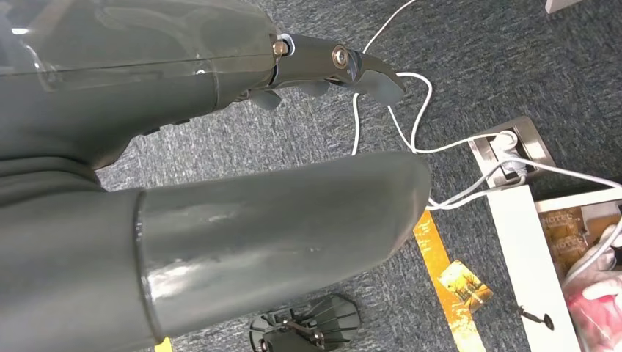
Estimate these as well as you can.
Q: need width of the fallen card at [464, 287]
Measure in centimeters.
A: Looks like 5.2 cm.
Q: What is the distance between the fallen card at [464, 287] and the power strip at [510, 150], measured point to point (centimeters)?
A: approx 26.1 cm
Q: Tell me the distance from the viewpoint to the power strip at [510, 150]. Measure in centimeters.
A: Approximately 57.0 cm.
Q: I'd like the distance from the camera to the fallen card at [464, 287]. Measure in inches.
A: About 22.3 in from the camera.
